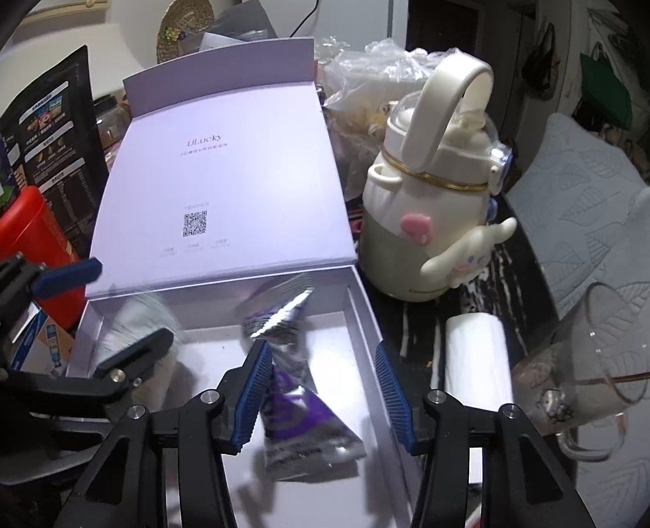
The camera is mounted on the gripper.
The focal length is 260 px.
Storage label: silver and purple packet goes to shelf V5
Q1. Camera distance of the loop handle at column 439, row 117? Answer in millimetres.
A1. 108 millimetres.

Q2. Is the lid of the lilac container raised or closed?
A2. The lid is raised, so the container is open.

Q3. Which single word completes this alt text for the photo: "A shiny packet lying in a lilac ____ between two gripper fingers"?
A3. Box

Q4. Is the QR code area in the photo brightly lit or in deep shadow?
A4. The area around the QR code is brightly lit.

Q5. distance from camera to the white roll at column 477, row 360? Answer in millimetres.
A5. 157 millimetres.

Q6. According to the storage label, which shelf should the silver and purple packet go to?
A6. It should go to shelf V5.

